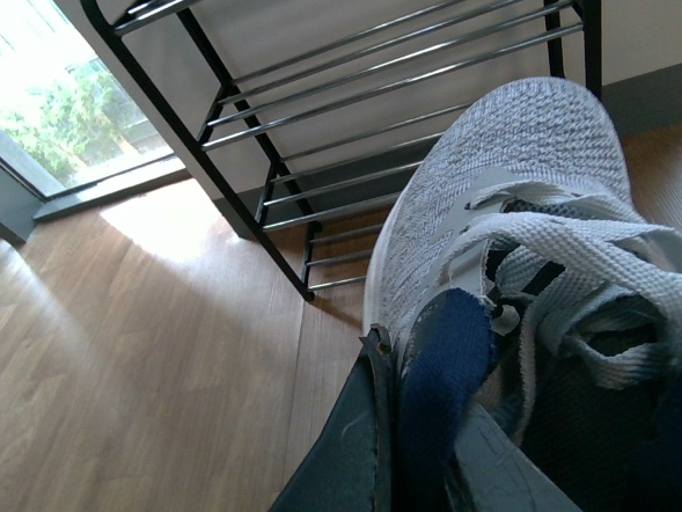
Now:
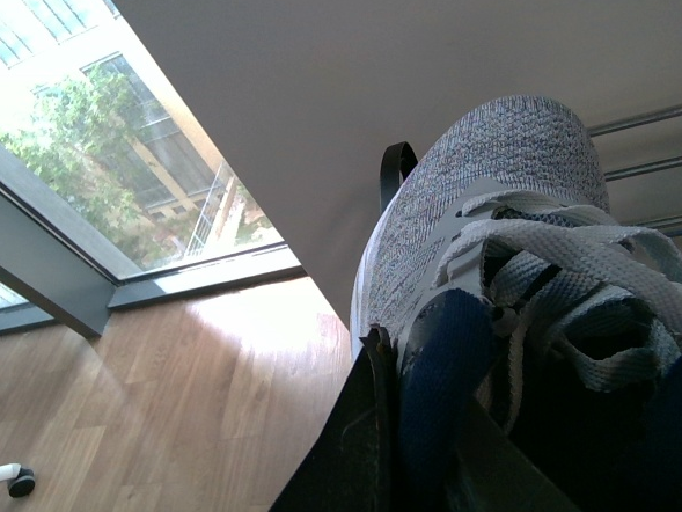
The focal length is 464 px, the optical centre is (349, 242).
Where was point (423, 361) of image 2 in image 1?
on the gripper
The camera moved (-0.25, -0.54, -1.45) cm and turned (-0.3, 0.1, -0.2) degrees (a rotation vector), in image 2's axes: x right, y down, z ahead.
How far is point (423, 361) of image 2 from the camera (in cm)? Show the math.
In image 1: it moves with the camera, so can't triangulate
Estimated depth ≈ 6.9 cm
